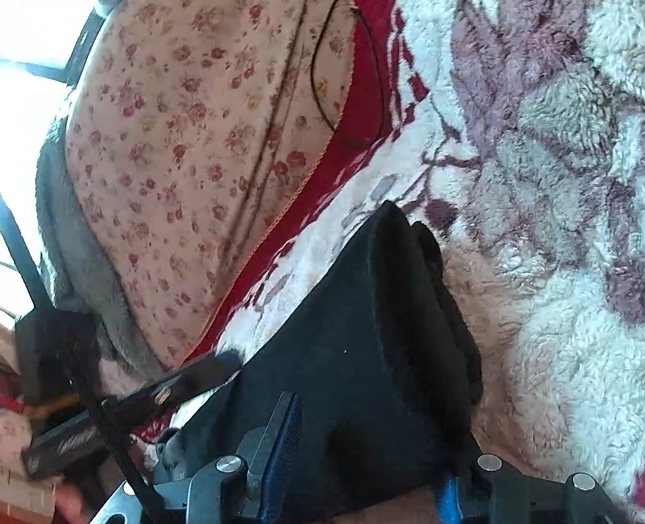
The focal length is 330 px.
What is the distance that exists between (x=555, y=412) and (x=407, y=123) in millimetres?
240

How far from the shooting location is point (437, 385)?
0.082 m

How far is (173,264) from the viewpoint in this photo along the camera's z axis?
56.4 centimetres

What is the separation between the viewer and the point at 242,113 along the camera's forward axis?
0.419 metres

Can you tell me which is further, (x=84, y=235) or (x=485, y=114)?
(x=84, y=235)

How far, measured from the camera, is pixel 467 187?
6.18 inches

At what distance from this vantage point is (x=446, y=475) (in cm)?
6.6

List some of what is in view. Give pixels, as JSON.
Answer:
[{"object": "pants", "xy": [376, 324]}]

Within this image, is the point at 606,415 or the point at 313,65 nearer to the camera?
the point at 606,415

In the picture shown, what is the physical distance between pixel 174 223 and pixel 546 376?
57.5 cm

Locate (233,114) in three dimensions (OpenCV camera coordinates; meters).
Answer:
(-0.132, -0.220, 0.428)

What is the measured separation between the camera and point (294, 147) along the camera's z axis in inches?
16.23

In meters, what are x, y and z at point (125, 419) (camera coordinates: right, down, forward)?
(-0.102, 0.073, 0.127)

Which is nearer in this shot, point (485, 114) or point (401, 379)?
point (401, 379)

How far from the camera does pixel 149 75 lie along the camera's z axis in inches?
16.79

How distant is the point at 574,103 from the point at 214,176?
472 millimetres

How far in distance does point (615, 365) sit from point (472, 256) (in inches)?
3.15

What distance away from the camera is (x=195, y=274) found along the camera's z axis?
1.791ft
